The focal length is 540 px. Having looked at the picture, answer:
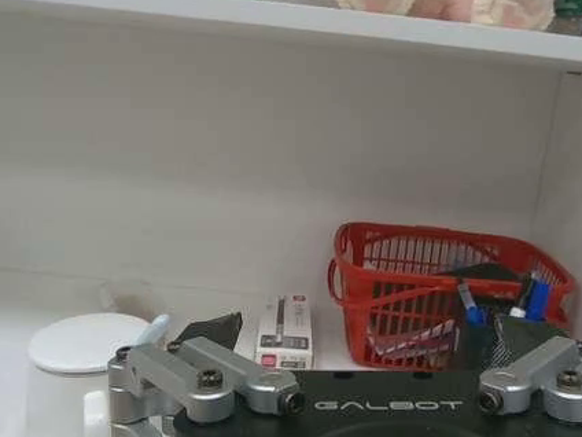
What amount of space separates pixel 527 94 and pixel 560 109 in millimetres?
44

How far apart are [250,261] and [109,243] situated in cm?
18.7

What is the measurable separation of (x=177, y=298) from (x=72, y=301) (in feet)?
0.40

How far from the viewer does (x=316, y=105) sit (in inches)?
26.00

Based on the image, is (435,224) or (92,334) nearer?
(92,334)

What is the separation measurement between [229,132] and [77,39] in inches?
8.35

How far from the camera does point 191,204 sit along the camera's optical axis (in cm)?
70.9

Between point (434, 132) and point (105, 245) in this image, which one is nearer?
point (434, 132)

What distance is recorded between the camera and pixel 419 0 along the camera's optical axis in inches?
19.43

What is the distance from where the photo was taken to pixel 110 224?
726mm

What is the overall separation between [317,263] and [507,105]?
0.32m

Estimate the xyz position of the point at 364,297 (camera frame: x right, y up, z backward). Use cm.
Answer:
(7.4, -7.9, -53.6)

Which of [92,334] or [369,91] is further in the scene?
[369,91]

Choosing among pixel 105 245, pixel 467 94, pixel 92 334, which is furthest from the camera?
pixel 105 245

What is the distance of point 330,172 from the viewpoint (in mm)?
681

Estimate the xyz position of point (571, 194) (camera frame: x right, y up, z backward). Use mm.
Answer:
(313, 27, -570)

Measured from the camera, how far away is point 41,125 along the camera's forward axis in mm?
699

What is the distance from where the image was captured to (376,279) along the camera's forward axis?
0.52 meters

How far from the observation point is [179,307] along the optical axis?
2.239 ft

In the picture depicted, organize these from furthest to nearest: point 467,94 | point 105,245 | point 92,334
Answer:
point 105,245 > point 467,94 > point 92,334

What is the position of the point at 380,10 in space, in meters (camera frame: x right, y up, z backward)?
(0.075, 0.174, -0.438)

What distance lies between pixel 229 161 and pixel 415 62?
0.856ft

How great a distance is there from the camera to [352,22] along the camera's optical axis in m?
0.41
